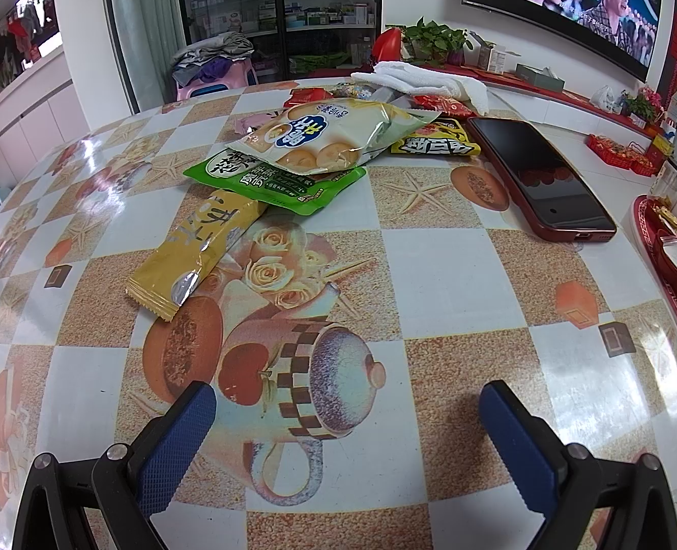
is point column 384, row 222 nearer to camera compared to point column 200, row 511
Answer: no
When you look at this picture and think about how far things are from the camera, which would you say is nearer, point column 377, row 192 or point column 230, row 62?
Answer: point column 377, row 192
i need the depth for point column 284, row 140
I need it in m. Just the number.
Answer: 0.200
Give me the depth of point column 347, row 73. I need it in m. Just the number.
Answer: 1.229
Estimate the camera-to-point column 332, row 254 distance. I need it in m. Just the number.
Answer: 0.154
